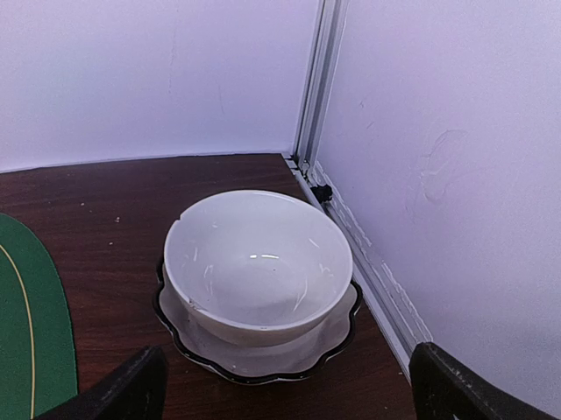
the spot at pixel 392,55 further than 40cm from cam no
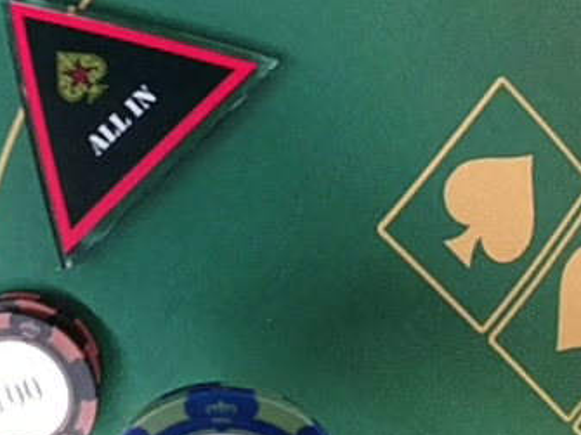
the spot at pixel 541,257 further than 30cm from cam no
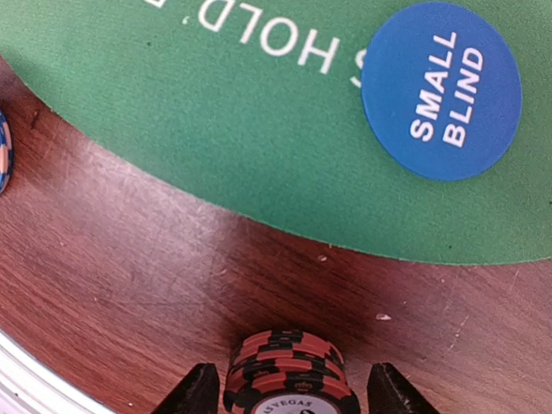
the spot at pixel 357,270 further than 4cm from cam yes
